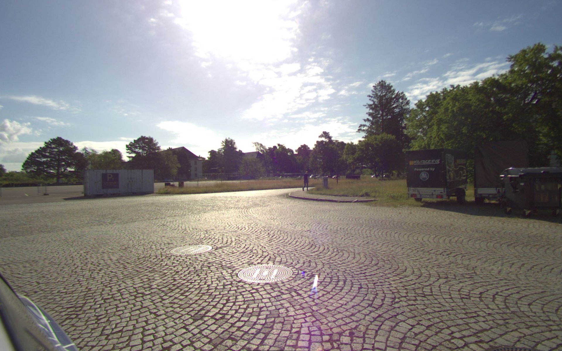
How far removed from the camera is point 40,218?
11039 millimetres

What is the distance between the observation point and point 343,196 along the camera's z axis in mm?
16866

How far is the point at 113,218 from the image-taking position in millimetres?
10625

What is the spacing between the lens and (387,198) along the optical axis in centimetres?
1435

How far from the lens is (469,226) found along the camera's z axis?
6.97 meters

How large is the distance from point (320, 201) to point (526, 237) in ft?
30.0

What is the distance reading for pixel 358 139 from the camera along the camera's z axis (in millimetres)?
75704

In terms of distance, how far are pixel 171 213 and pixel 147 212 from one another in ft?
3.86

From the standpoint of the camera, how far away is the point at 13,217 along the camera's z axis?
11.5 m

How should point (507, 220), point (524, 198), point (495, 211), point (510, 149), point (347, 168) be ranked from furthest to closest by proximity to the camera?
1. point (347, 168)
2. point (510, 149)
3. point (495, 211)
4. point (524, 198)
5. point (507, 220)

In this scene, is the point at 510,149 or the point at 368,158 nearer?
the point at 510,149

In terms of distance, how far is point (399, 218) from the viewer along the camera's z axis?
864 cm

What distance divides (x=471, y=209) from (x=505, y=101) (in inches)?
878

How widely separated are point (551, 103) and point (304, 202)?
89.1 ft

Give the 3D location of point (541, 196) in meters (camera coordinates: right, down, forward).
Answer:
(7.59, 0.61, 8.38)

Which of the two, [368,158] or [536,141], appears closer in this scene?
[536,141]

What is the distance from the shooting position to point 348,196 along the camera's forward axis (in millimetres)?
16576

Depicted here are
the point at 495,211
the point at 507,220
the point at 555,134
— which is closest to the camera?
the point at 507,220

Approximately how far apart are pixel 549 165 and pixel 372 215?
5.30m

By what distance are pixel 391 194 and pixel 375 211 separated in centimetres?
554

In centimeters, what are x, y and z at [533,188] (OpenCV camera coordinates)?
(735, 38, 836)

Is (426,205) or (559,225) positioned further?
(426,205)

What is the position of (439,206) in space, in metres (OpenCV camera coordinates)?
(6.19, 1.17, 11.11)
